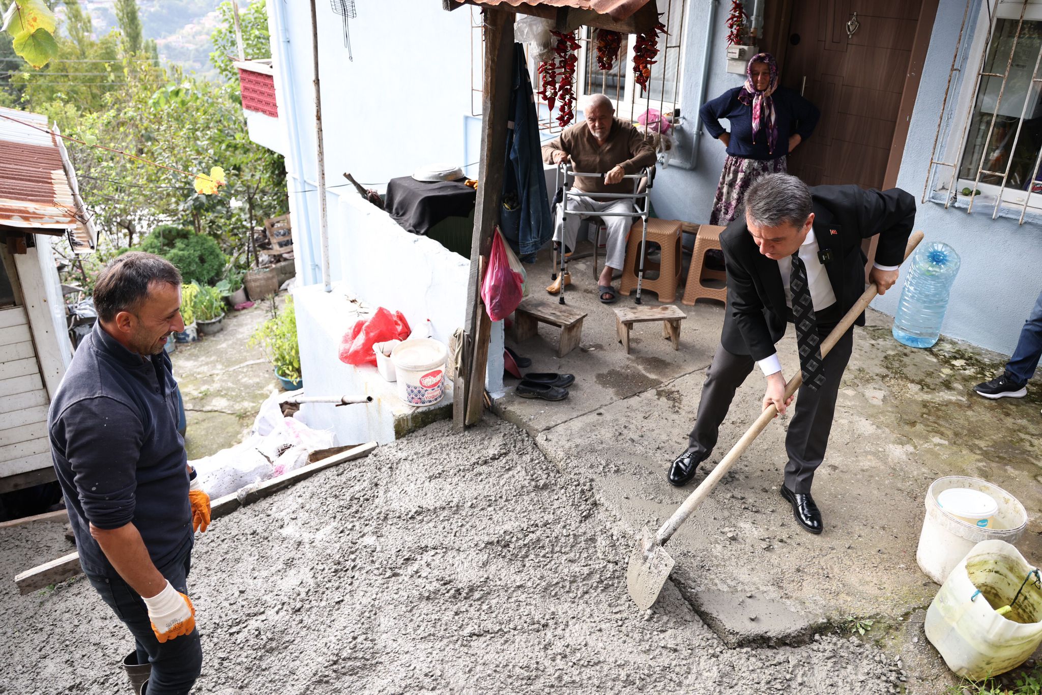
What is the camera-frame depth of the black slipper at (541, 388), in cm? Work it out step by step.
Edges: (516, 386), (567, 396)
Actual size parallel to the image plane ~ 37.1 cm
Size in the image = sqrt((567 - 516)**2 + (396 - 386)**2) = 52 px
Focal length ~ 720 px
Depth = focal length * actual size / size in the image = 720 * 37.1 / 52 = 513.7 cm
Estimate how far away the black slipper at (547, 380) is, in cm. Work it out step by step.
Edges: (524, 378), (574, 381)
Actual size parallel to the image plane ~ 36.8 cm
Size in the image = sqrt((574 - 524)**2 + (381 - 378)**2) = 50 px
Depth = focal length * actual size / size in the image = 720 * 36.8 / 50 = 529.9 cm
